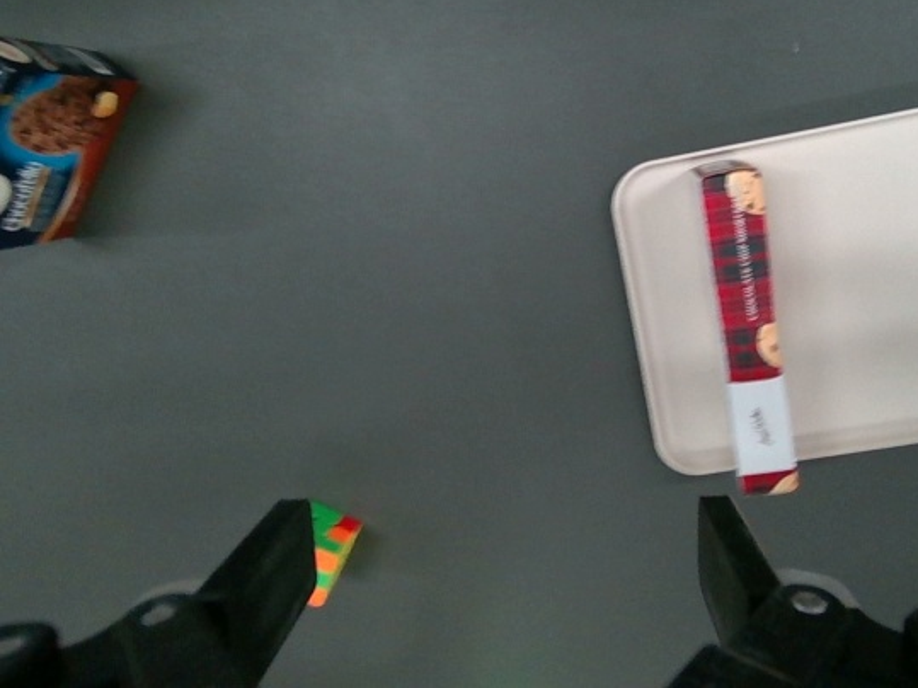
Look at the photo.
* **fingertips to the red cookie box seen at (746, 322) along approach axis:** 0.283 meters
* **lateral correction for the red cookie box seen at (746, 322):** right
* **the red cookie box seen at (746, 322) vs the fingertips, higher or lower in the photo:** higher
